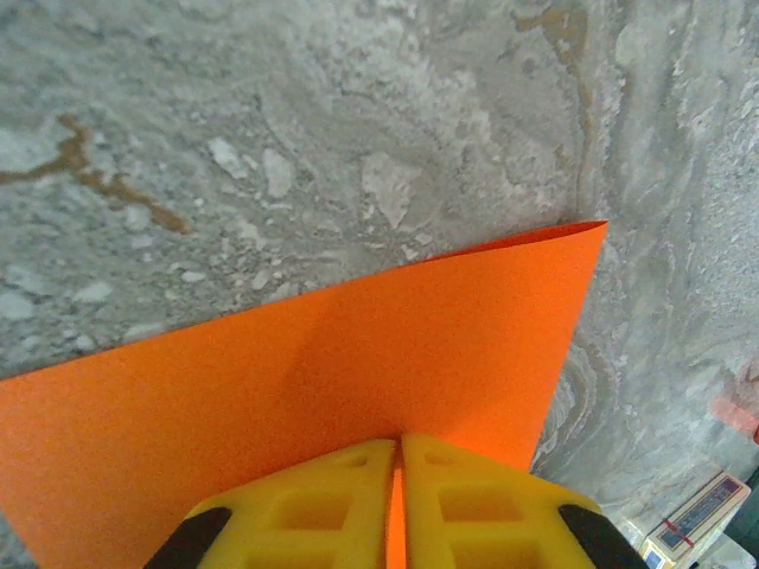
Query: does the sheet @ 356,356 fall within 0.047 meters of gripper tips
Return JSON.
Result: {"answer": true}
